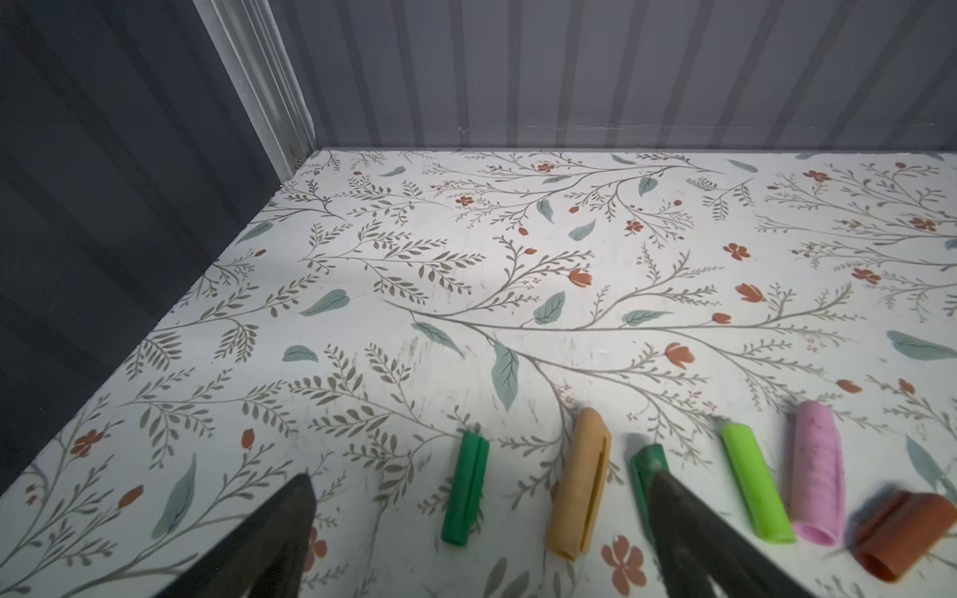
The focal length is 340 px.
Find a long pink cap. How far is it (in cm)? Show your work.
Location: (815, 476)
Endpoints: (816, 543), (819, 403)
Span in the image = sqrt((819 - 816)^2 + (543 - 403)^2) = 140 px
Physical span: about 5.6 cm
Distance = focal length * physical span / span in the image = 340 * 5.6 / 140 = 13.6 cm
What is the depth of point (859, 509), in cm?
13.8
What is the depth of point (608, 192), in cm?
29.8
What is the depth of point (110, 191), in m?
0.247
